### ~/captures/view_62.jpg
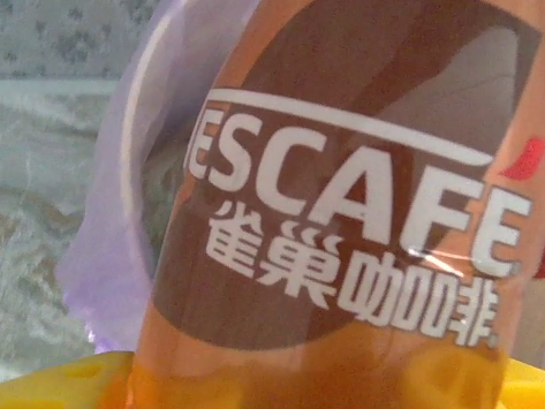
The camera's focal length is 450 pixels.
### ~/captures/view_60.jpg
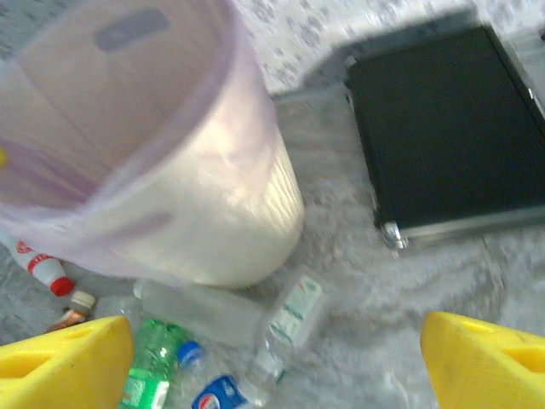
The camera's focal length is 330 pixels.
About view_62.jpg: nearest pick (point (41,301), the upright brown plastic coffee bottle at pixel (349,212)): the upright brown plastic coffee bottle at pixel (349,212)
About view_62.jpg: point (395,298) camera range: 6.0 cm
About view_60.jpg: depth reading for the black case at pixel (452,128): 41.5 cm
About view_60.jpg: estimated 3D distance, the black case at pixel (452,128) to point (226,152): 32.7 cm
